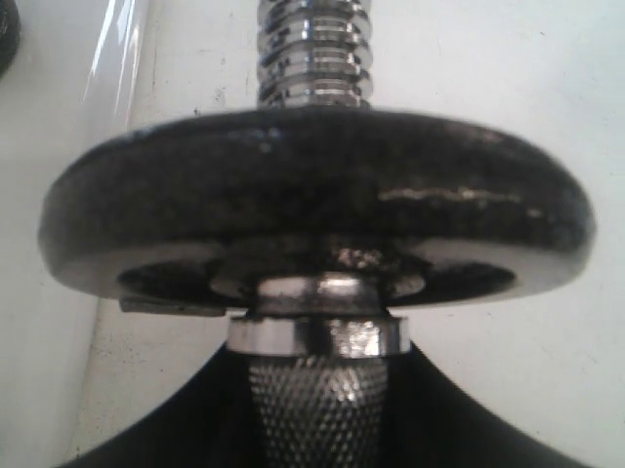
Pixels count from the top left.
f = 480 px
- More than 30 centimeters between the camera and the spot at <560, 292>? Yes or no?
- No
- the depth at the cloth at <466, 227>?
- Can't see any cloth
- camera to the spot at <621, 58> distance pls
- 29.2 centimeters
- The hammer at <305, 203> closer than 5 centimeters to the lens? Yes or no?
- Not found
